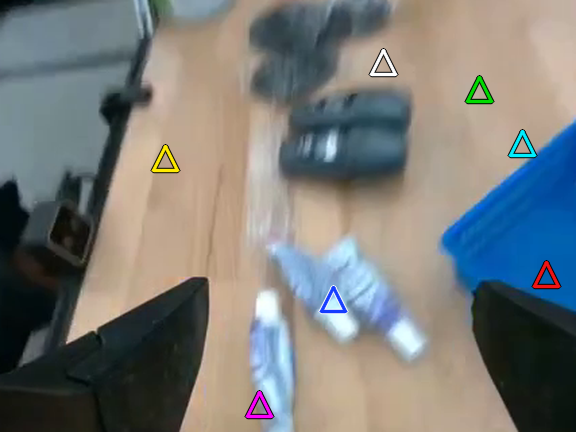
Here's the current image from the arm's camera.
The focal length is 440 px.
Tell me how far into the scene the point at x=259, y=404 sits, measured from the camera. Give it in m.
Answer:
0.297 m
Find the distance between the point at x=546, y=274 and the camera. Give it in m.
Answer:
0.299 m
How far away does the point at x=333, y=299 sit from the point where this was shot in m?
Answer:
0.312 m
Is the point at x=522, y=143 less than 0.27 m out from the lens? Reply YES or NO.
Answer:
NO
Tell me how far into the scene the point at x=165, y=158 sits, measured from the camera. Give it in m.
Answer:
0.435 m
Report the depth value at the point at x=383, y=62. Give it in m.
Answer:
0.444 m
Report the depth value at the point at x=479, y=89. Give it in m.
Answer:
0.401 m
